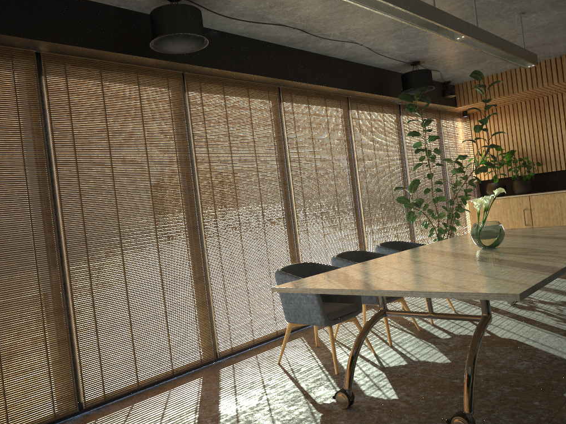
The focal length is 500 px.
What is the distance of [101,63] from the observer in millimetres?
4573

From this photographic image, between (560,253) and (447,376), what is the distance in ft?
4.29

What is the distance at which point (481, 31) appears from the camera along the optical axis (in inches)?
188

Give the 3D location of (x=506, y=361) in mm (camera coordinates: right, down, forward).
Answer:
(1896, 1272, 4219)

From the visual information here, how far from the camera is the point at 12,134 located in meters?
3.97

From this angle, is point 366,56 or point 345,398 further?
point 366,56

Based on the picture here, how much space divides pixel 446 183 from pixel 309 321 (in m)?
5.82

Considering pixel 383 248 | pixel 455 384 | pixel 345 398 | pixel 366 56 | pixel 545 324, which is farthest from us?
pixel 366 56

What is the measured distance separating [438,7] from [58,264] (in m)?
4.61

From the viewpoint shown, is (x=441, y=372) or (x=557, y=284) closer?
(x=441, y=372)

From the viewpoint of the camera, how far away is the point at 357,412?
3.55m

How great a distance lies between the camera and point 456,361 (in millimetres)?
4367

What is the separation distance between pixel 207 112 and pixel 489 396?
3.82m

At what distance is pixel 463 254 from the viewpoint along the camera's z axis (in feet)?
14.3

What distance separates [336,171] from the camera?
22.9 feet

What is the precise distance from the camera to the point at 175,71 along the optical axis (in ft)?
16.9

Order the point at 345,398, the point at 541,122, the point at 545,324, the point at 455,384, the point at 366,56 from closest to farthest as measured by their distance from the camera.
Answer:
the point at 345,398 < the point at 455,384 < the point at 545,324 < the point at 366,56 < the point at 541,122

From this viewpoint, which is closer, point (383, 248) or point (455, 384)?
point (455, 384)

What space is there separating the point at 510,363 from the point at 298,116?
12.6 ft

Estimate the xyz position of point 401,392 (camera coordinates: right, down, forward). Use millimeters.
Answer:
(915, 1389, 3822)

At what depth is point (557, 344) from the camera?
4486 mm

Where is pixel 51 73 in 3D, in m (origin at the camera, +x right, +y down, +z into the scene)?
(-1.97, -1.18, 4.24)

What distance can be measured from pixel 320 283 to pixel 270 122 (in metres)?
2.93
